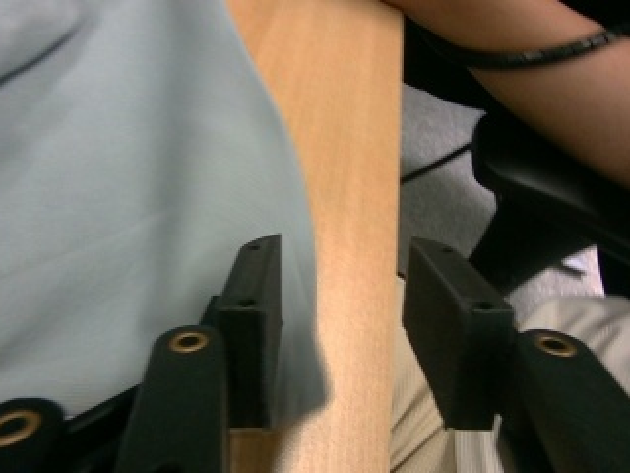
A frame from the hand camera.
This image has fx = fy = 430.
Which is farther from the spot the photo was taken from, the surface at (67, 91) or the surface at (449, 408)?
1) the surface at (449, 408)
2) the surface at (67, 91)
2
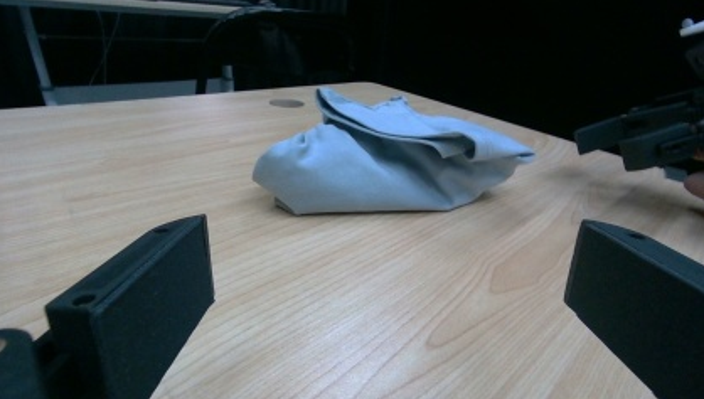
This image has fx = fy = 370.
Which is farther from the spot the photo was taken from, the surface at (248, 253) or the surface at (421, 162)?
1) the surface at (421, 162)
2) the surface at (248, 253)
1
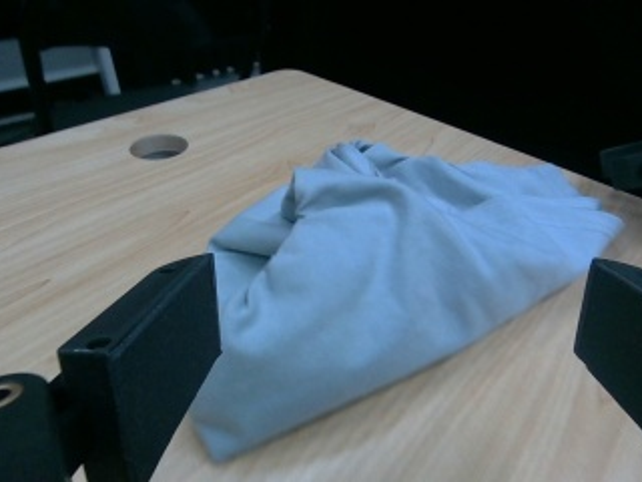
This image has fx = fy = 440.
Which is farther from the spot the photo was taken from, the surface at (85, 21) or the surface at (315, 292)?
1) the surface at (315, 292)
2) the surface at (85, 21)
2
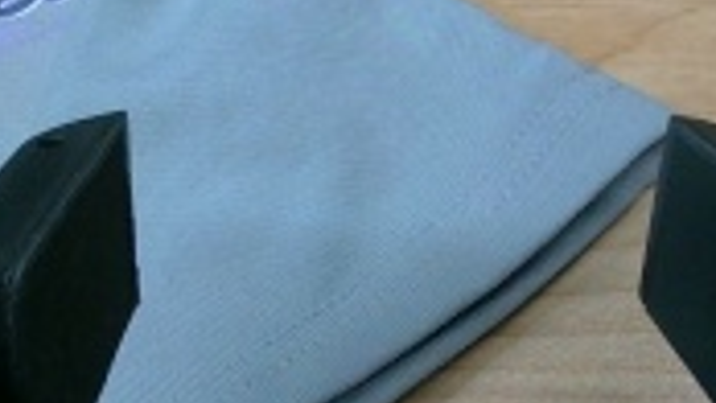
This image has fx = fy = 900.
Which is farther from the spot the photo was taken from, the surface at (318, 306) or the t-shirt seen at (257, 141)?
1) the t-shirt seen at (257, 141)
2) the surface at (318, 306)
1
